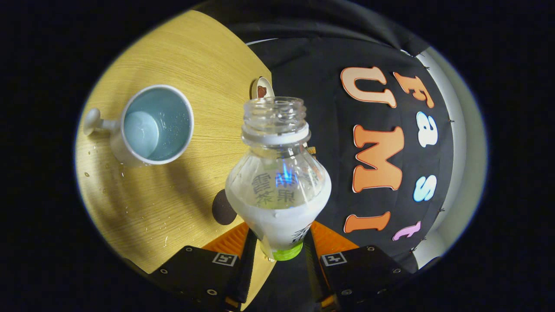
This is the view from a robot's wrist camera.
1. How far does the camera sit from the dark round disc at <223, 208>? Round it. Reply in plain English.
The depth is 28 cm.
2. For the log: distance between the wooden tabletop at <173, 195> and the dark round disc at <223, 208>? Round it. Reply in plain English.
My estimate is 14 cm.
3. Give the depth of the spot at <166, 170> relative to the camera. Round it. Reply in plain English.
The depth is 15 cm.
4. At what distance from the camera does the bottle at <278, 182> appear? Round it. Reply in plain English.
Around 7 cm.
5. Along the viewing direction, how far away is the wooden tabletop at <173, 195>? Round it. Reply in plain English.
About 16 cm from the camera.
6. Report the depth value at the spot at <250, 199>. Round it. Reply in plain English.
7 cm from the camera.
